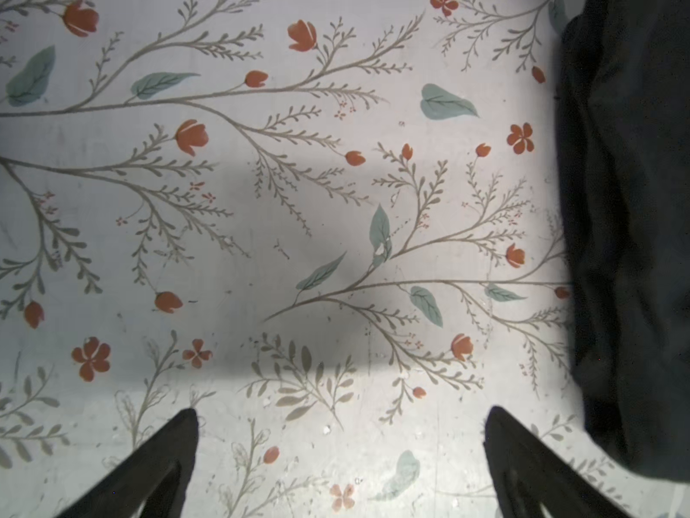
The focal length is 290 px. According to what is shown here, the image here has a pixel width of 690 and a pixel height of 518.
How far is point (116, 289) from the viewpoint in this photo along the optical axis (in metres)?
0.131

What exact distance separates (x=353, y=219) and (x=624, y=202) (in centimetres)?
12.2

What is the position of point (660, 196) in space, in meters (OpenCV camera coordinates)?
(0.126, -0.023, 0.118)

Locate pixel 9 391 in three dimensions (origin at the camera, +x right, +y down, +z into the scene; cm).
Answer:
(-14.6, 5.4, 12.4)

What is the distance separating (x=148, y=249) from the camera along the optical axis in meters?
0.134

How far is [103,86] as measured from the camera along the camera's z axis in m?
0.136

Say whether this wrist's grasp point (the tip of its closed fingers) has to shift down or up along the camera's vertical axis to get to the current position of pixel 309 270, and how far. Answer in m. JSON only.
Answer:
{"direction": "up", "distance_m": 0.045}

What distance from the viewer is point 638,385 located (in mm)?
130

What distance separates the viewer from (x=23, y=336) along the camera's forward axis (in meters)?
0.126

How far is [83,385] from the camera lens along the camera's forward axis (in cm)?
12.7

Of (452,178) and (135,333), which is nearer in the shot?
(135,333)

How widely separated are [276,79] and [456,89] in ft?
0.312

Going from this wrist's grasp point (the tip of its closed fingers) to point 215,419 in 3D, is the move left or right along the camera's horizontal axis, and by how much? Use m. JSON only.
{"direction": "left", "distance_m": 0.057}

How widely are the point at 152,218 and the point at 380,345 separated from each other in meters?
0.123

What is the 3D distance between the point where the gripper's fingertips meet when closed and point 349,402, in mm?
49

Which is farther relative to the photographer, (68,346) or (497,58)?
(497,58)

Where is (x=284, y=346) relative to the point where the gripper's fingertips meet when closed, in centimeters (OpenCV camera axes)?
(-2.7, -1.2, 4.5)

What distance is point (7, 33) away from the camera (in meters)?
0.133

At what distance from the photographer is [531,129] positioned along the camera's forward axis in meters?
0.161

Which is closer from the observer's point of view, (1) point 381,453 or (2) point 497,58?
(1) point 381,453

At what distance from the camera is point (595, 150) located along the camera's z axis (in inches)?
5.55

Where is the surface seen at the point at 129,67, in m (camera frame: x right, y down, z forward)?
(-0.104, -0.086, 0.138)

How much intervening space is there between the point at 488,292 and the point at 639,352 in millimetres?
64

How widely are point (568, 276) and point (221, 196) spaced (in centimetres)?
18.5

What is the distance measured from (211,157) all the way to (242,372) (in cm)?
9.7
